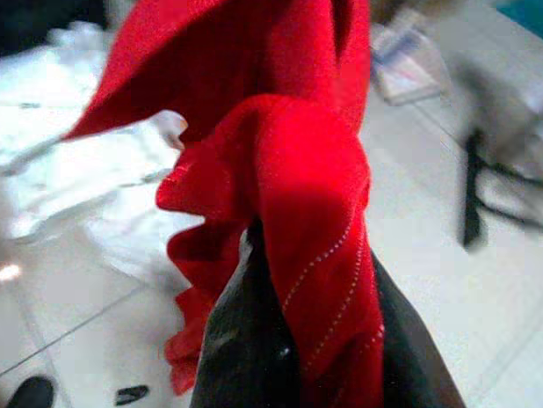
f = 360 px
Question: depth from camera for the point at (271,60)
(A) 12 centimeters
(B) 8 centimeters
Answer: (B) 8 centimeters

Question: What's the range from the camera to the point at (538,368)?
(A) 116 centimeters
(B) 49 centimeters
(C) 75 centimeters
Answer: (C) 75 centimeters

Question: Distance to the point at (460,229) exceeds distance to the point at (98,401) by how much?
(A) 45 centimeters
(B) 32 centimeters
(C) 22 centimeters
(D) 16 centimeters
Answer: (C) 22 centimeters

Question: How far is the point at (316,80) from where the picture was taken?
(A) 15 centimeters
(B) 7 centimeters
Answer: (B) 7 centimeters

